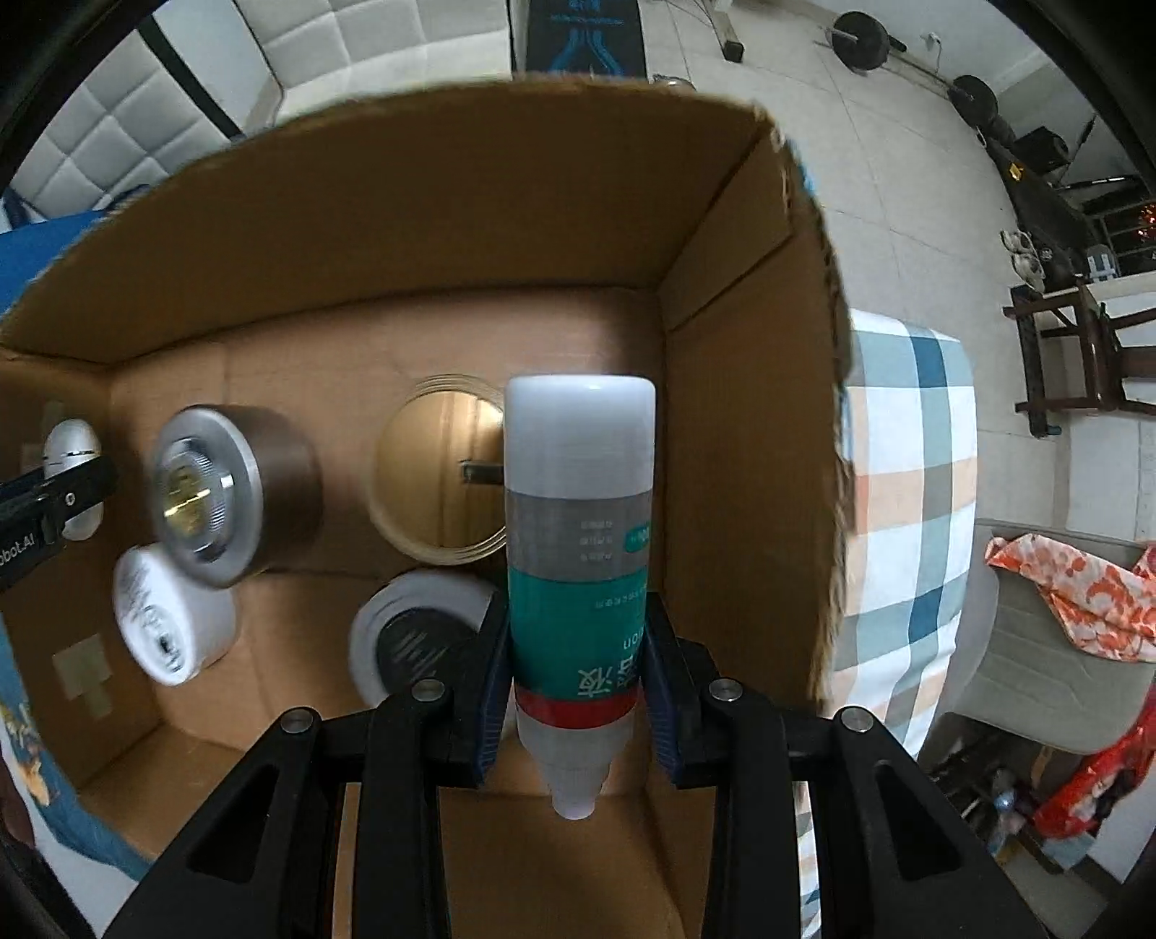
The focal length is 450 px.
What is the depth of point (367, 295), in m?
0.160
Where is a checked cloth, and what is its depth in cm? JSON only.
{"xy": [911, 506], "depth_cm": 20.2}
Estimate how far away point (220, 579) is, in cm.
13.0
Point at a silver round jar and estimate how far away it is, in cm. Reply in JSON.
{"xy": [217, 492], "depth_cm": 12.2}
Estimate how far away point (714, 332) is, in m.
0.126
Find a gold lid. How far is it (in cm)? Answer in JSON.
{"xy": [434, 470], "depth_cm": 15.0}
